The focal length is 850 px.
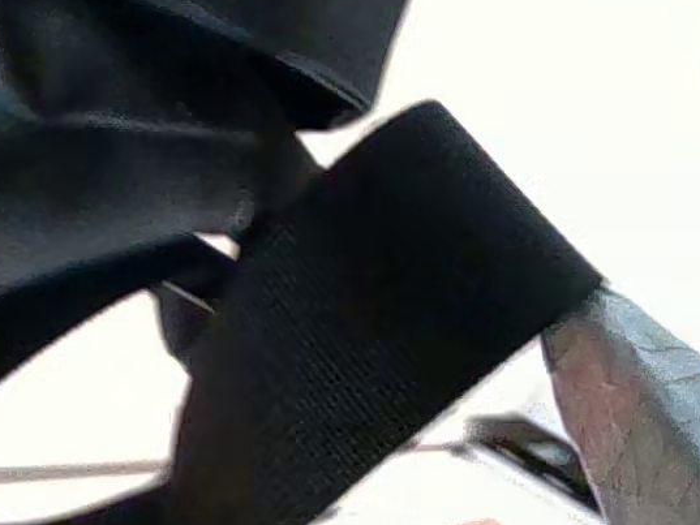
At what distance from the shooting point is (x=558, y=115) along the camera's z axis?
47.2 centimetres

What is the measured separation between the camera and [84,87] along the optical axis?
0.505 ft

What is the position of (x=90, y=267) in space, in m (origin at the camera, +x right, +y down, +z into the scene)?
(-0.053, 0.001, 0.166)

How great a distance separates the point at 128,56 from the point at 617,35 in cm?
38.3

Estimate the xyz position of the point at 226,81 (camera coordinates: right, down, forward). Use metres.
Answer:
(-0.025, -0.036, 0.171)

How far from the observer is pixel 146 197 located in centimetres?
16.9

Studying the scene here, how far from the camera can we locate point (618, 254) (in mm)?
608

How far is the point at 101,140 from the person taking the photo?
0.523 ft

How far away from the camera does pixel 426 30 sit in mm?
339

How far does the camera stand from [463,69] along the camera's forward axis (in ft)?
1.235

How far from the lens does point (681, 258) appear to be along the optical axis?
59.3cm

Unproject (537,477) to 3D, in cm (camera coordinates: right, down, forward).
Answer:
(11.6, 13.7, 56.0)

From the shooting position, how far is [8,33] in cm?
14.3
